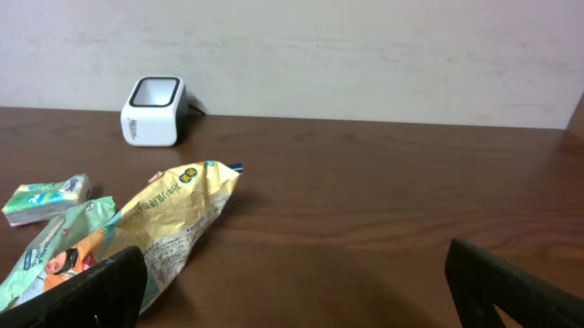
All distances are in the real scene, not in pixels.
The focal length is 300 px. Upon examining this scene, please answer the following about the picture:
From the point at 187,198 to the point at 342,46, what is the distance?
0.410m

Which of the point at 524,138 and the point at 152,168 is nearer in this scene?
the point at 152,168

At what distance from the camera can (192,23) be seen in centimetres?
53.0

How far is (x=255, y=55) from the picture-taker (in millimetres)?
553

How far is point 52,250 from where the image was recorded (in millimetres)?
250

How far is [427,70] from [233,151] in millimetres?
390

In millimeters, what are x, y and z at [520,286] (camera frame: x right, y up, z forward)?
(51, -27, 65)

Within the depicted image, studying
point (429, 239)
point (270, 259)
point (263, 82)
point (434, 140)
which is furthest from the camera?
point (263, 82)

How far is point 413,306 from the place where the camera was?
0.849 ft

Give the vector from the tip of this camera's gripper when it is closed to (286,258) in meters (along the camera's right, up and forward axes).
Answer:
(-0.003, -0.063, 0.207)

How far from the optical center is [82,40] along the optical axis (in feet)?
1.812

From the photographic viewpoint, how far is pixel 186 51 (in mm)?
556

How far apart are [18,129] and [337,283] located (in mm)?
627

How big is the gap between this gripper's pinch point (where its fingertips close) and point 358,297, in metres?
0.202

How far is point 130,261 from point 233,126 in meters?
0.498

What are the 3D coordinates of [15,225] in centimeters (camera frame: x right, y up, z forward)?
(-29.7, -6.8, 31.8)

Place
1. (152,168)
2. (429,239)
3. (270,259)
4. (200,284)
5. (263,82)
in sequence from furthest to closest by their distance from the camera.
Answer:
(263,82) > (152,168) > (429,239) > (270,259) > (200,284)

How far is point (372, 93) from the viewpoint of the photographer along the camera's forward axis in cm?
58.0

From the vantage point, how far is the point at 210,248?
312 mm

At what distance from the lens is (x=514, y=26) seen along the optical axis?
0.510 metres

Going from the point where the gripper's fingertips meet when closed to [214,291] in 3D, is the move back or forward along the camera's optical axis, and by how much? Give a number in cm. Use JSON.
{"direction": "forward", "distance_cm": 17.4}

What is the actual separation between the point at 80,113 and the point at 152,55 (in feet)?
0.682

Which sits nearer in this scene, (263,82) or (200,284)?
(200,284)

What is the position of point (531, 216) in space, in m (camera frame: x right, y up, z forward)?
(0.300, -0.066, 0.363)

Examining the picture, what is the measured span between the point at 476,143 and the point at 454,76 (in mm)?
134

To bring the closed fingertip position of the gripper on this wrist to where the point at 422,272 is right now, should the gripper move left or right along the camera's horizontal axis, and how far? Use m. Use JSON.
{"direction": "right", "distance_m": 0.131}

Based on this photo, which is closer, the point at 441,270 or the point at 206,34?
the point at 441,270
